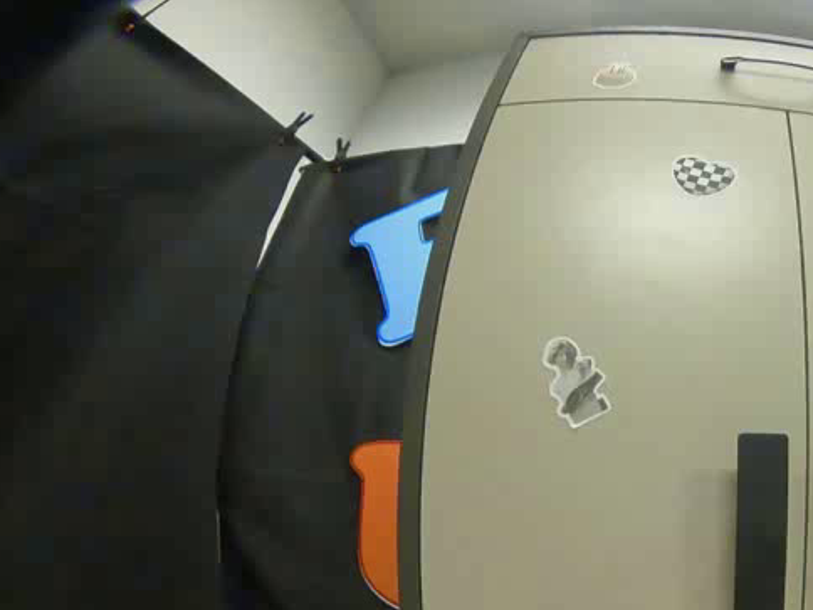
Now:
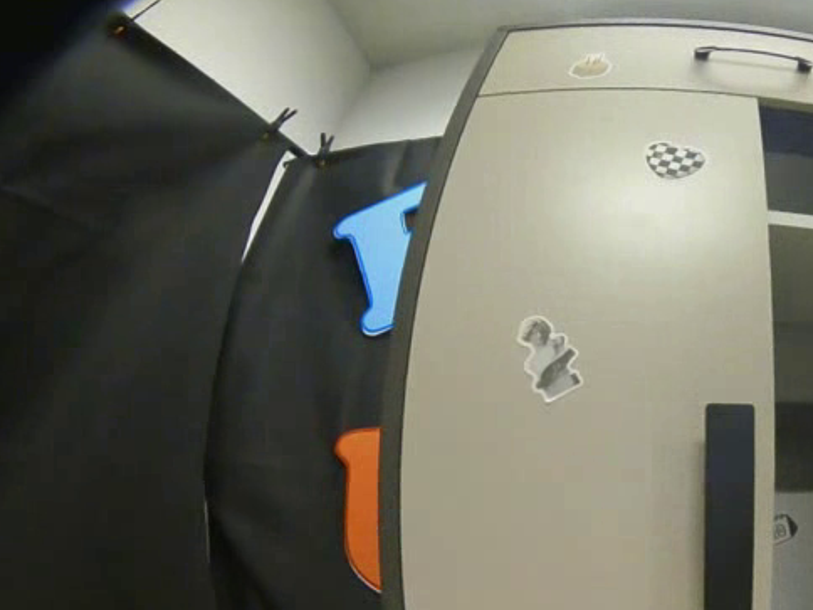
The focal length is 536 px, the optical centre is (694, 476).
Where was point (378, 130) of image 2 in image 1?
[396, 136]
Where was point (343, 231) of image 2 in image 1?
[359, 239]
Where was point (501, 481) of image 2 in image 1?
[525, 507]
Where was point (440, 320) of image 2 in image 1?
[462, 336]
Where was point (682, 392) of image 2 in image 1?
[713, 419]
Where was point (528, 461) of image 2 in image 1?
[553, 487]
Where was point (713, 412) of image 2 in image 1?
[744, 442]
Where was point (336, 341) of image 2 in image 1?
[352, 352]
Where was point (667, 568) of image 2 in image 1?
[694, 598]
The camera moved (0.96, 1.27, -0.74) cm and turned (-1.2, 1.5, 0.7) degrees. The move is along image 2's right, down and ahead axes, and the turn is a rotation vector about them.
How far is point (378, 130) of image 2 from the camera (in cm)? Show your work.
In image 1: (396, 136)
Lens distortion: too large to triangulate
Depth by eye ≈ 70.5 cm
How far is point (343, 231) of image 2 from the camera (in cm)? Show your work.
In image 1: (359, 239)
Lens distortion: too large to triangulate
Depth by eye ≈ 68.2 cm
